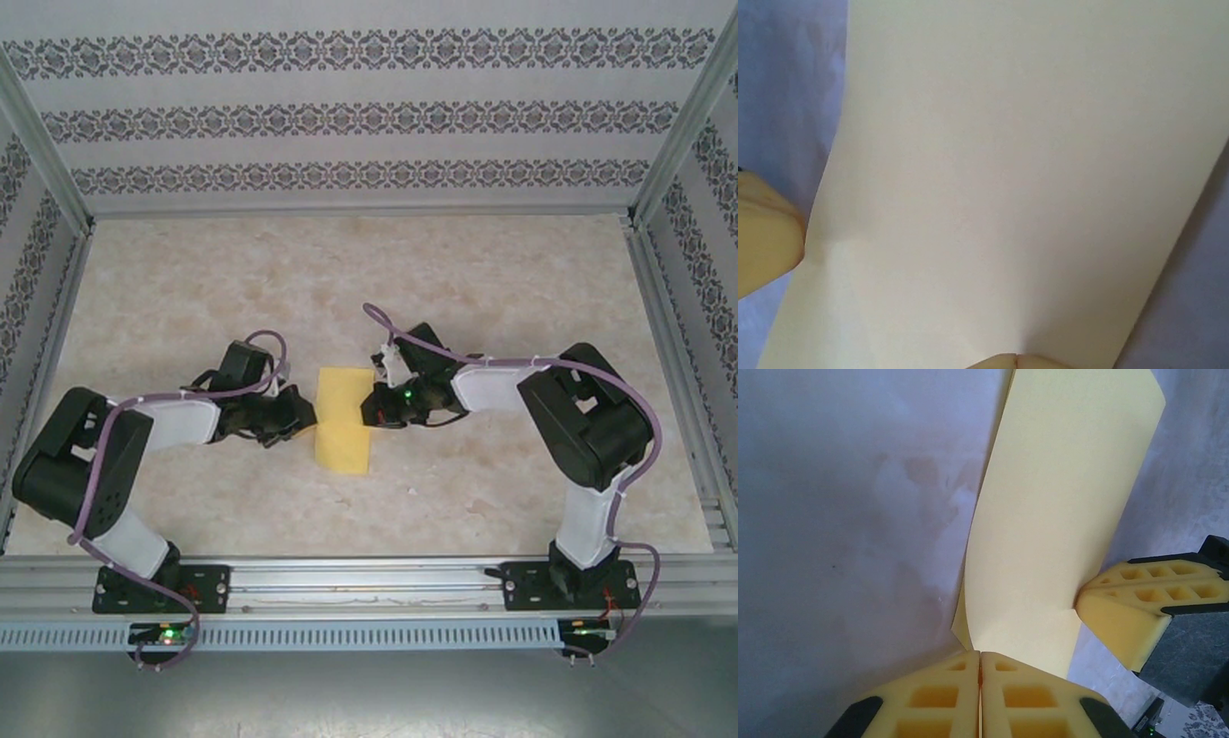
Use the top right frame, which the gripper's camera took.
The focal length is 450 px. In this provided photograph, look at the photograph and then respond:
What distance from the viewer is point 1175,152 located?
0.212ft

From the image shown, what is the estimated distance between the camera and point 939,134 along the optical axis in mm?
102

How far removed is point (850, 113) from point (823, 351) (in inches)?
3.57

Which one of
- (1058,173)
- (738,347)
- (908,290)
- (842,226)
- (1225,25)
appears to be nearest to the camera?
(1225,25)

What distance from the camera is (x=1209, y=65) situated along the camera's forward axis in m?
0.060

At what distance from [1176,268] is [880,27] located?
0.288ft

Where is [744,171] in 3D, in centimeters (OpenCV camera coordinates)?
(-8.0, -0.4, 15.3)

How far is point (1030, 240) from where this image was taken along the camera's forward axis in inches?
3.40

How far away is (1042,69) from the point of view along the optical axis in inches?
3.14

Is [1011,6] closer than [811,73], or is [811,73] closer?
[1011,6]

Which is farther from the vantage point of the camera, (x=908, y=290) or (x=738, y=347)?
(x=738, y=347)

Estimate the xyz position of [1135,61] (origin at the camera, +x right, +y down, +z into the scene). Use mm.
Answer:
(23, -19, 67)

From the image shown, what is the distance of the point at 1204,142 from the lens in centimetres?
6.1

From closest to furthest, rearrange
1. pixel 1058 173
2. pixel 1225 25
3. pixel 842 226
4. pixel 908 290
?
pixel 1225 25
pixel 1058 173
pixel 908 290
pixel 842 226

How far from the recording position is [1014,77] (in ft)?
0.277

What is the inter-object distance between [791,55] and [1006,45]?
9.1 centimetres

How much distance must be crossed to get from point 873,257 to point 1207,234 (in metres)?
0.093

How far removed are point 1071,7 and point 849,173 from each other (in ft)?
0.271

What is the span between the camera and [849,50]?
12.3 cm

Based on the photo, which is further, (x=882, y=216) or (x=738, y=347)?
(x=738, y=347)

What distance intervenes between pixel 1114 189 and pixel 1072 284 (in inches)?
0.79

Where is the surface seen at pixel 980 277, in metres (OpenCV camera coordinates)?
(-0.001, 0.021, 0.098)

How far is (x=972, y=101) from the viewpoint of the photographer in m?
0.093
